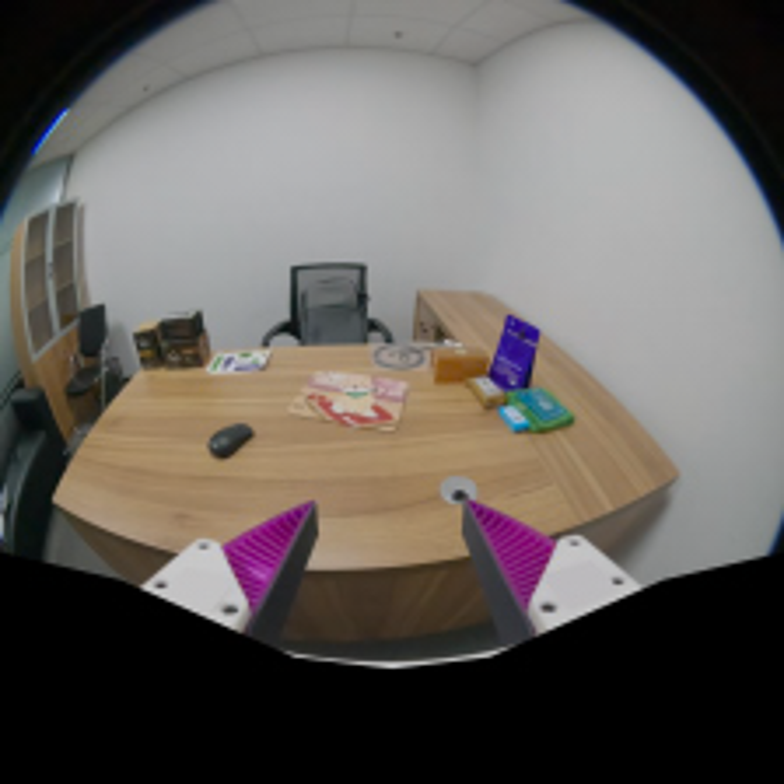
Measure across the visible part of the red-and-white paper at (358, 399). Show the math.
Actual size ≈ 24.3 cm
Edges: (304, 392), (401, 406)
Size in the image = sqrt((401 - 304)^2 + (406 - 392)^2) = 98 px
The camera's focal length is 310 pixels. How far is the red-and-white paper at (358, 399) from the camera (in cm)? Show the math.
Depth = focal length * actual size / size in the image = 310 * 24.3 / 98 = 76.9 cm
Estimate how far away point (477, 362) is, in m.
0.811
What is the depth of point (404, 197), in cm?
170.2
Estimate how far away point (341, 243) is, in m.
1.806
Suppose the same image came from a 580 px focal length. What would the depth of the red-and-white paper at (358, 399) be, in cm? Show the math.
Depth = focal length * actual size / size in the image = 580 * 24.3 / 98 = 143.8 cm
